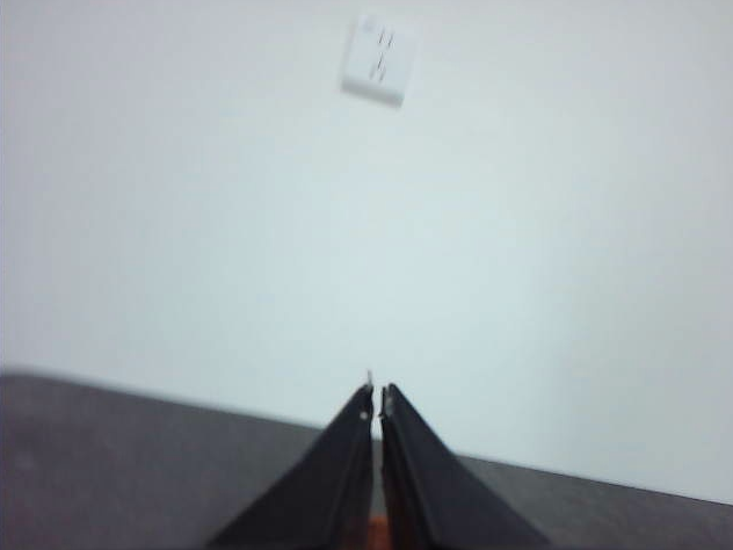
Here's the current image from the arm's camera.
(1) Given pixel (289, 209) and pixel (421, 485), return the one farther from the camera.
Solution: pixel (289, 209)
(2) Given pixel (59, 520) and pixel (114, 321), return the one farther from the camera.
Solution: pixel (114, 321)
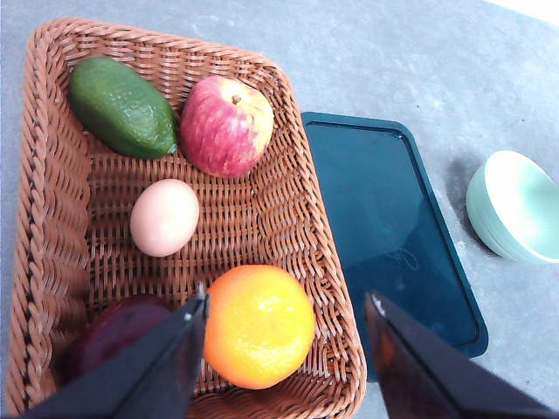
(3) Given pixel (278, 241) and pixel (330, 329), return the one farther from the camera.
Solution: pixel (278, 241)
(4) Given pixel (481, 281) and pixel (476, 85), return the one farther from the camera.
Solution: pixel (476, 85)
